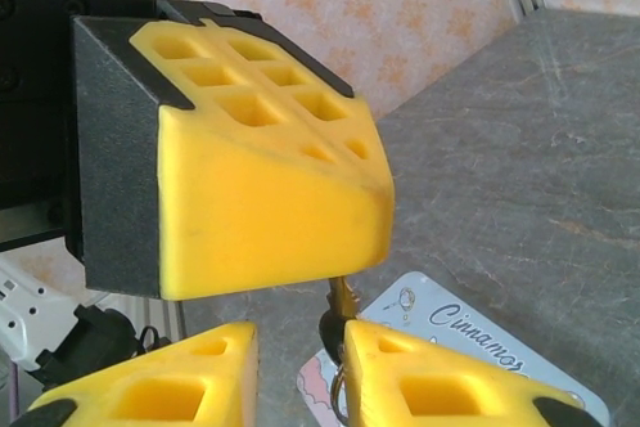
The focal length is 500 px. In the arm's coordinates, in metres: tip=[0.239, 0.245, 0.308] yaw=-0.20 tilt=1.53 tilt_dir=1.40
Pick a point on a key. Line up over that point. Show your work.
Key: at (336, 301)
Spot straight below the gripper: (302, 344)
Error right in the image: about 0.008 m
Error up in the image: about 0.005 m
Image right, in the arm's axes = (cos(yaw), sin(yaw)) = (cos(-0.20), sin(-0.20)) = (0.980, -0.199)
Image up, in the arm's axes = (-sin(yaw), cos(yaw)) = (0.199, 0.980)
Move = error right * image right + error up * image up = 0.008 * (0.980, -0.199) + 0.005 * (0.199, 0.980) = (0.009, 0.003) m
New position = tip + move = (0.239, 0.245) + (0.009, 0.003) = (0.248, 0.248) m
Length of the move = sqrt(0.009^2 + 0.003^2) = 0.009 m
Already lined up (within 0.02 m)? 0.009 < 0.02, so yes
